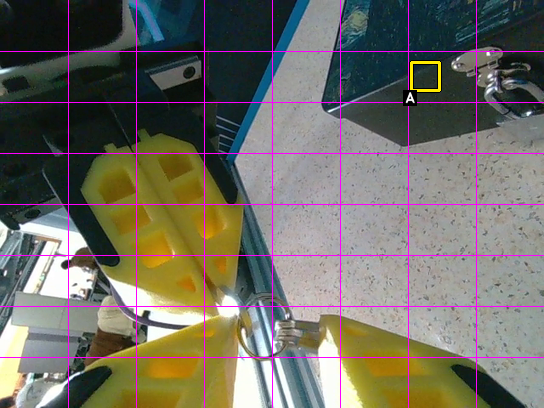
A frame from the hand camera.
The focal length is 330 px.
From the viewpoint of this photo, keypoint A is 18.1 centimetres away.
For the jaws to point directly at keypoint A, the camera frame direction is up.
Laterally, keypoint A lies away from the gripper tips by 8.1 centimetres to the right.
